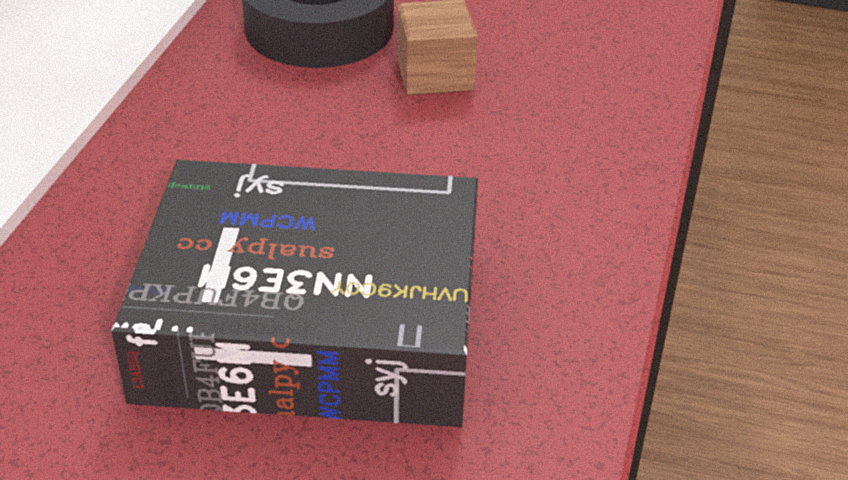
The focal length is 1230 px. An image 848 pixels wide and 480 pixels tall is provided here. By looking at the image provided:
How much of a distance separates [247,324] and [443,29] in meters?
0.160

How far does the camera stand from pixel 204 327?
309 millimetres

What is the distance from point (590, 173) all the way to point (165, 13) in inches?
7.02

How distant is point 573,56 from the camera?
46.3 centimetres

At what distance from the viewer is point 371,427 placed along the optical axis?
323 mm

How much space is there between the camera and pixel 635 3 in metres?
0.494

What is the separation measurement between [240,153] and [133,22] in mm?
89

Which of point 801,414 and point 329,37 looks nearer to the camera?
point 329,37

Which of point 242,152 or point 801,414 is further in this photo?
point 801,414

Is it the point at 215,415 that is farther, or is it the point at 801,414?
the point at 801,414

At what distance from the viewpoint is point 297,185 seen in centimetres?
35.3

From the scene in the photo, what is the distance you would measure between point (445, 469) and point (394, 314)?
4.1 centimetres

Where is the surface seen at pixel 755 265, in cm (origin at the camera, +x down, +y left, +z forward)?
(3.7, -48.2, 178.6)

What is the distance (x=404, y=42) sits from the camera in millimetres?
433

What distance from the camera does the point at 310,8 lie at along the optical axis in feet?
1.471

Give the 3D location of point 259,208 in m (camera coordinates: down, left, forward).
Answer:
(-0.009, 0.046, 0.345)

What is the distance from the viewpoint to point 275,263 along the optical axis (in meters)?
0.328
